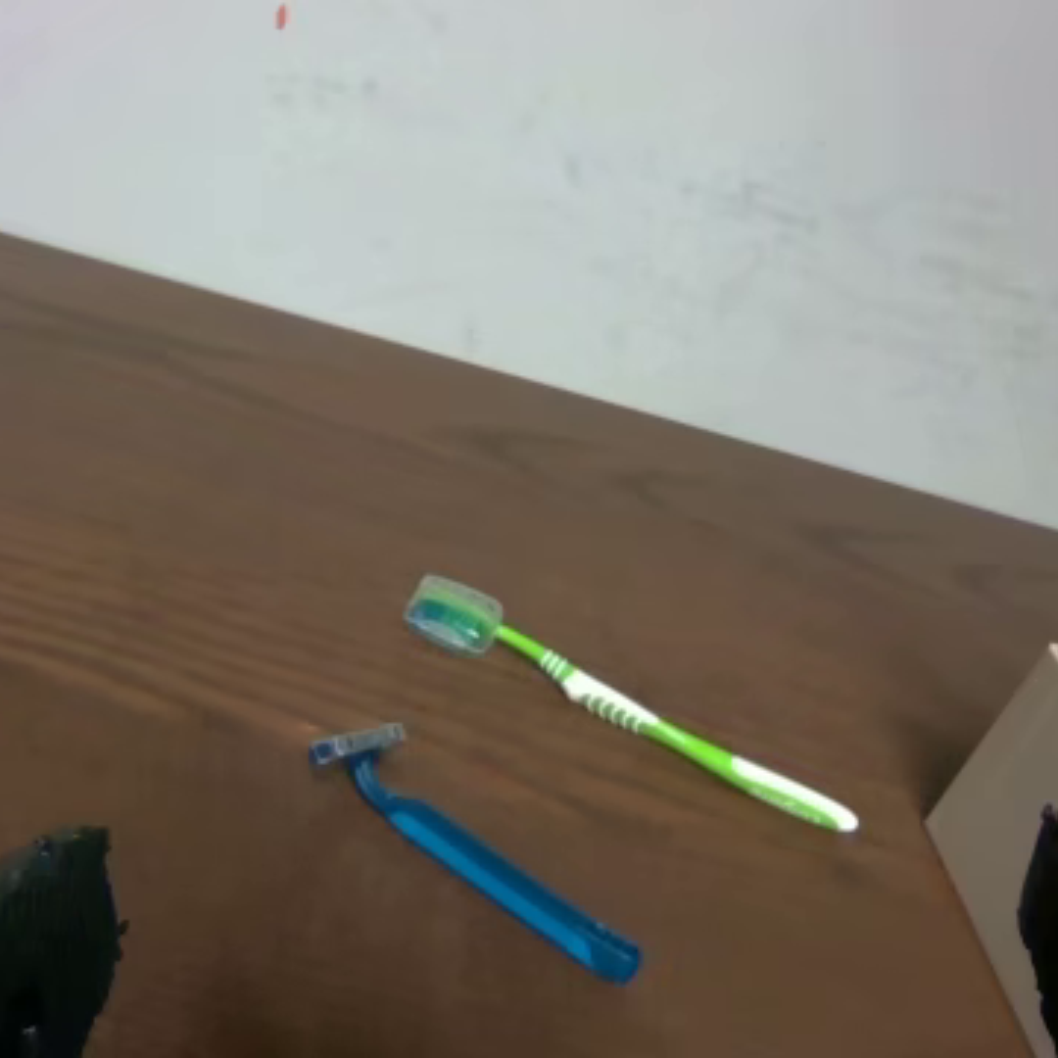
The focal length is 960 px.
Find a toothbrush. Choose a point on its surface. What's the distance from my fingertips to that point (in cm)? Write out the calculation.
Where the fingertips would meet: at (540, 869), depth ≈ 9.5 cm
Toothbrush: at (456, 615), depth ≈ 37.5 cm
Forward = object depth − fingertip depth = 37.5 − 9.5 = 28.0 cm
Right of the fingertips ≈ -3.6 cm
Down from the fingertips ≈ -0.1 cm
Straight-line distance = √(forward² + right² + down²) = √(28.0² + (-3.6)² + (-0.1)²) = 28.2 cm
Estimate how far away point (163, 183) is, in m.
0.565
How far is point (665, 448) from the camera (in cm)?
58.5
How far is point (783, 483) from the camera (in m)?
0.591
